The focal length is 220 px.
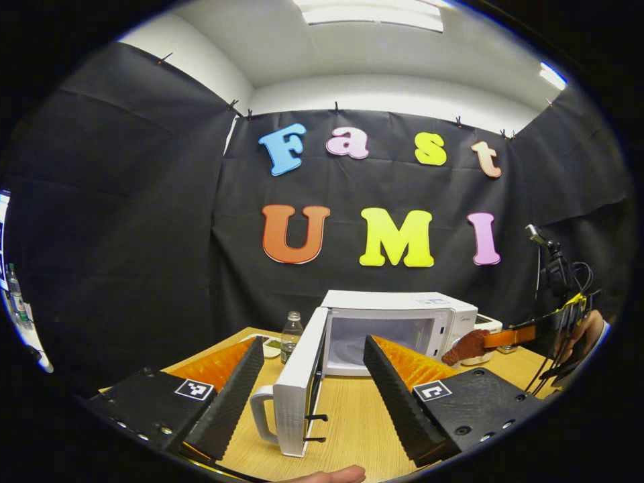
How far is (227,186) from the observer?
0.910 metres

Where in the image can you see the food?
(467, 347)

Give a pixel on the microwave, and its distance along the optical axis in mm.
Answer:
[403,318], 435 mm

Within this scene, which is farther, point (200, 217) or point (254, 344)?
point (200, 217)

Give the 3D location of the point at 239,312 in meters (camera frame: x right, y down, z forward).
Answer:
(-0.370, 0.362, 0.859)

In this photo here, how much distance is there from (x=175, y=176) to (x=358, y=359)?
992mm

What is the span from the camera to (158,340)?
0.574 meters

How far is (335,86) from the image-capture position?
1.244m

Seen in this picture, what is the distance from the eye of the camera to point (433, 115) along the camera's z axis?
0.961 m

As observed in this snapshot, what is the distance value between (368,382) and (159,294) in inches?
30.86

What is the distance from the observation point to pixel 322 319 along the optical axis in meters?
0.366

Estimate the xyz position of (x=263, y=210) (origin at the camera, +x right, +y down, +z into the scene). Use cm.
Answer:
(-26.2, -15.5, 92.3)

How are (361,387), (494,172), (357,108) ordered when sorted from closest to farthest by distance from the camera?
1. (361,387)
2. (494,172)
3. (357,108)

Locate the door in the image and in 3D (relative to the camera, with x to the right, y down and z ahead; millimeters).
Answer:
[296,392], at (-22, 149, 141)

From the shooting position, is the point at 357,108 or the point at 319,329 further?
the point at 357,108

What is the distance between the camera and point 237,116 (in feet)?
3.324

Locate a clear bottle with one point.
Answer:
(292, 332)

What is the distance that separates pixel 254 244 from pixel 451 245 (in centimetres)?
86.8

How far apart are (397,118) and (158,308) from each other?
60.94 inches

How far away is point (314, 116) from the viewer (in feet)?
3.303

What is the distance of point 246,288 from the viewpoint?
2.821 ft
